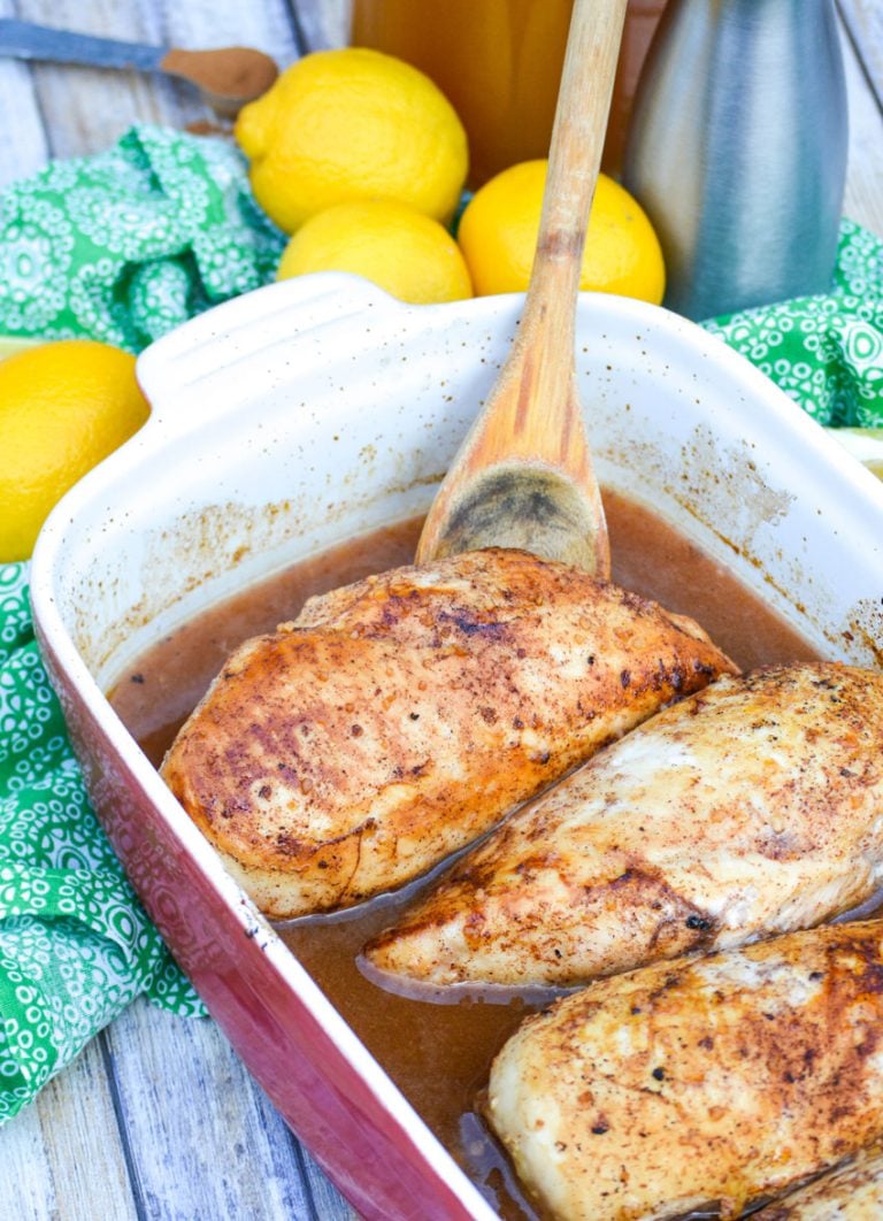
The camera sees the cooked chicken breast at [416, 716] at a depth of 60.9 cm.
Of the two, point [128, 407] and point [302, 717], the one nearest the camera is point [302, 717].
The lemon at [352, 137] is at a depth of 77.9 cm.
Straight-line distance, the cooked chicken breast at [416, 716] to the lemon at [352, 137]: 26.3 cm.
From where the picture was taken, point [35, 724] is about 69.3 cm away.
